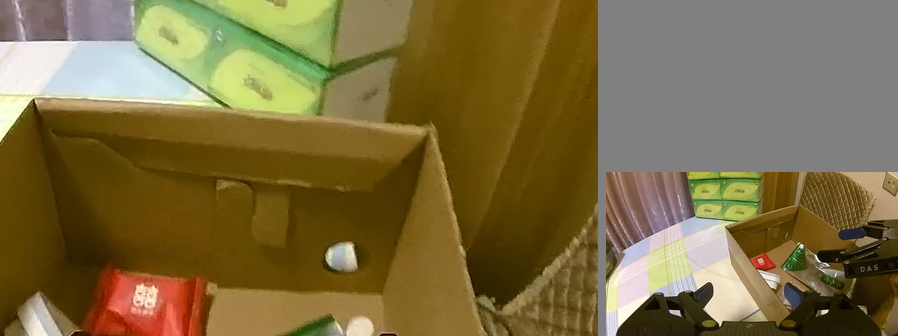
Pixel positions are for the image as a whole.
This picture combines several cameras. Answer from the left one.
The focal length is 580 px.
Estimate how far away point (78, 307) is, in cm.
34.5
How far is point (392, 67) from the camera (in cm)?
45.4
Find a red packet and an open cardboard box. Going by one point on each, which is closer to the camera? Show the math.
Red packet: at (152, 301), depth ≈ 32.9 cm
Open cardboard box: at (435, 226), depth ≈ 25.1 cm
Comparison: 25.1 < 32.9
Closer: open cardboard box
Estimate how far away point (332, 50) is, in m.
0.389
